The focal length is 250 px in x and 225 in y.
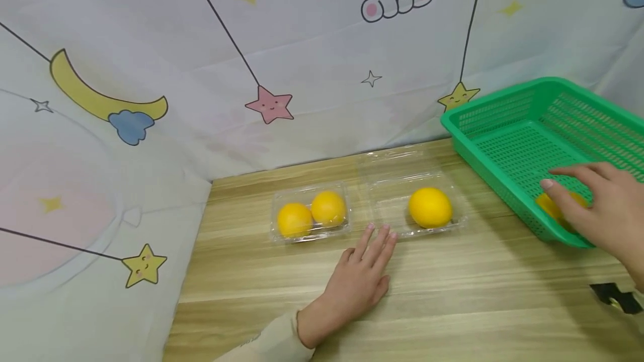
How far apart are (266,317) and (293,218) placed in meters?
0.21

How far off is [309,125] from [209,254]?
40.0cm

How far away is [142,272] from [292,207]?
310 mm

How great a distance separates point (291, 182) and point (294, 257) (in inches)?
8.60

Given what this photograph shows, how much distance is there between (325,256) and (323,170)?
237 mm

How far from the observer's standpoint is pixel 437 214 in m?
0.45

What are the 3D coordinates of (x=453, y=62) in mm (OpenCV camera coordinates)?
(247, -254, 477)

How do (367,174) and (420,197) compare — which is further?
(367,174)

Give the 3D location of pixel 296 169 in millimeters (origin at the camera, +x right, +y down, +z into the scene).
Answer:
(-80, -32, 659)

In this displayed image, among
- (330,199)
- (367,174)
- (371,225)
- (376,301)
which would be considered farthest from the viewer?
(367,174)

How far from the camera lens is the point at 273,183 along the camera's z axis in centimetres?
66.1

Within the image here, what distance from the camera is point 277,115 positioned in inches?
21.43

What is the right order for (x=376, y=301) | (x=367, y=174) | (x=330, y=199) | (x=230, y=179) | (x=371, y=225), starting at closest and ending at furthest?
(x=376, y=301), (x=371, y=225), (x=330, y=199), (x=367, y=174), (x=230, y=179)

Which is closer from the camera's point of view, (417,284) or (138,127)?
(417,284)

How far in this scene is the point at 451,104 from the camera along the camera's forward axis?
0.56 m

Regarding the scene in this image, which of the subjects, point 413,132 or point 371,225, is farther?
point 413,132

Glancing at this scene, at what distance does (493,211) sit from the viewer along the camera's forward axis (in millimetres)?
479

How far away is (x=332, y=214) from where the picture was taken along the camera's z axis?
48.7 cm

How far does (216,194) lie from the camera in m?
0.68

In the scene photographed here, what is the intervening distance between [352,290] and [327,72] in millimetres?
425

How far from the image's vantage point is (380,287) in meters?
0.42

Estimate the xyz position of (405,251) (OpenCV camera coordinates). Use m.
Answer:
(0.154, 0.151, 0.476)

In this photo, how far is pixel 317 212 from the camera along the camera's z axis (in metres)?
0.50
